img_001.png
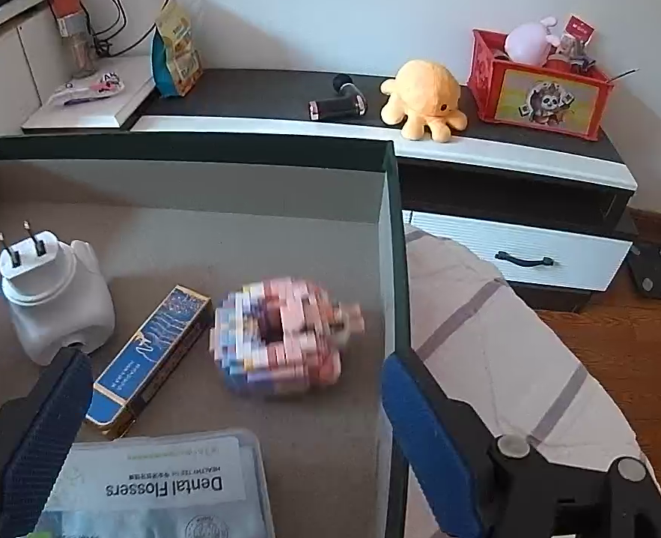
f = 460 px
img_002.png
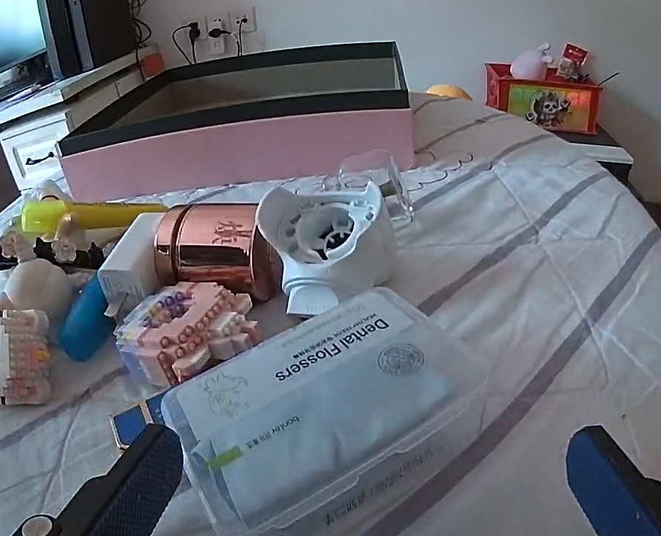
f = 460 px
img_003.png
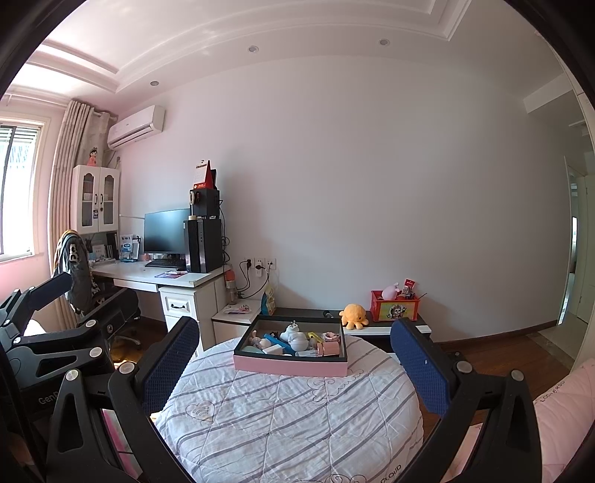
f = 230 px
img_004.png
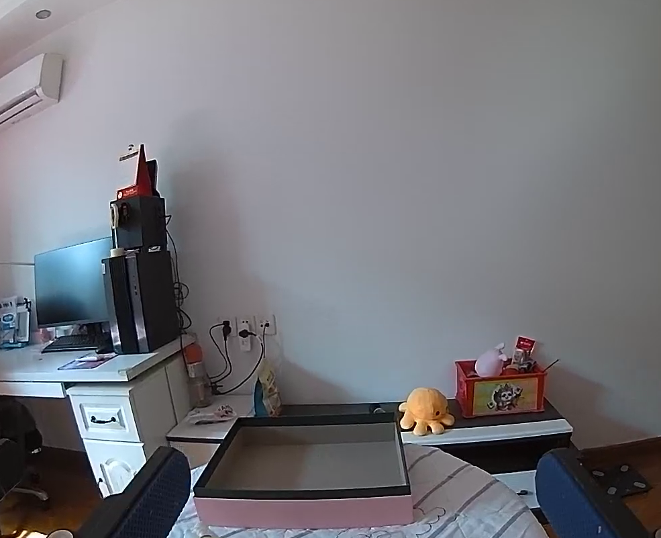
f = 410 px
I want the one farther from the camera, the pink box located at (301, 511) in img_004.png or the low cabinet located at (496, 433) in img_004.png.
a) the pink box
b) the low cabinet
b
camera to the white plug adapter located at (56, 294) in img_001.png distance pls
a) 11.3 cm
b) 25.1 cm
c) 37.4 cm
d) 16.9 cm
d
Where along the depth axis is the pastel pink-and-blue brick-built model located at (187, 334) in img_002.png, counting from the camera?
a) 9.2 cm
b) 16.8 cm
b
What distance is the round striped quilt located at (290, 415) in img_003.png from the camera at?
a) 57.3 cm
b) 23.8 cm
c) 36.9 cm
c
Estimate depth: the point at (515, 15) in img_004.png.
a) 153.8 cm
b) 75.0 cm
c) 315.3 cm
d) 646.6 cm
a
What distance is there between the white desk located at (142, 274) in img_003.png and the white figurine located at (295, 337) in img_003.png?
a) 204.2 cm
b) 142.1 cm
b
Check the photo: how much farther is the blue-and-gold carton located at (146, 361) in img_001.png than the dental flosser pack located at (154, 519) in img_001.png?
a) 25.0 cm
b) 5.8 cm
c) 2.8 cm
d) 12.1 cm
b
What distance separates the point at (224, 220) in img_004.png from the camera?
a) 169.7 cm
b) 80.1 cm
a
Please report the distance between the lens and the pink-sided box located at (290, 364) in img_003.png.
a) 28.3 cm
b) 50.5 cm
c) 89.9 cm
b
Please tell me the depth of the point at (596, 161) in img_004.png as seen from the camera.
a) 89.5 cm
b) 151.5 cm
b
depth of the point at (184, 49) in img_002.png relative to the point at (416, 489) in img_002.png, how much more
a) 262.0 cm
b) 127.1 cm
b
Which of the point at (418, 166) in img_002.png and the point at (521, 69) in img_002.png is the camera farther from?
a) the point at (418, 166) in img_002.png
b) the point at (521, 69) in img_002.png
b
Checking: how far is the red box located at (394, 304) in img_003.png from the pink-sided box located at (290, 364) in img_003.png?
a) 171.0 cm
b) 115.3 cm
b
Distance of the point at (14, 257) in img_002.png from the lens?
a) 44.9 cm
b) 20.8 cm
b
